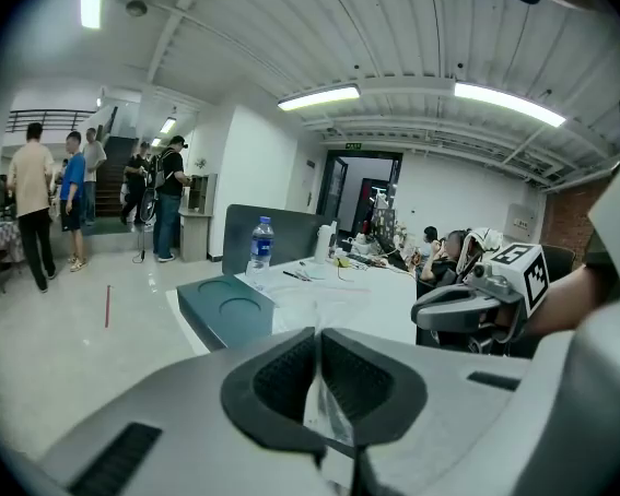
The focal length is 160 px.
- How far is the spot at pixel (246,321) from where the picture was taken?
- 276 millimetres
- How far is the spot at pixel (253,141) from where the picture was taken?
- 2329 millimetres
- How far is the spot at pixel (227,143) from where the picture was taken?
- 2045 millimetres
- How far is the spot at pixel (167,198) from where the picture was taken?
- 1753 millimetres
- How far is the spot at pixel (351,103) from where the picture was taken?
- 2154 millimetres
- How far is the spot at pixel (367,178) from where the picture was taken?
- 3764 millimetres
